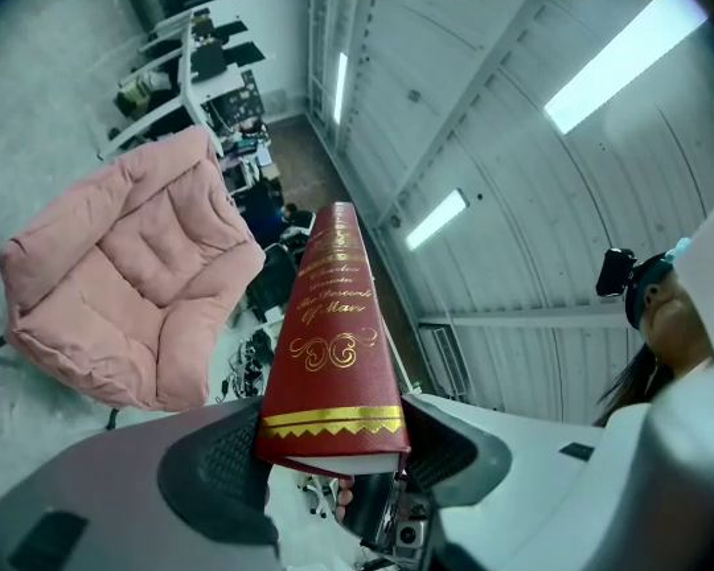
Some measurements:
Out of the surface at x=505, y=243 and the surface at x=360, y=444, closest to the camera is the surface at x=360, y=444.
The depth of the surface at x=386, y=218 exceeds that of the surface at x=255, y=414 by 3479 mm.
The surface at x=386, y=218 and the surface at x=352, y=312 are 3701 mm apart.
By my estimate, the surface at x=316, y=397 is 67 mm from the camera.
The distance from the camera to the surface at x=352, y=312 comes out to 95 mm.
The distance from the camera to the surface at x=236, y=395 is 1389 mm.
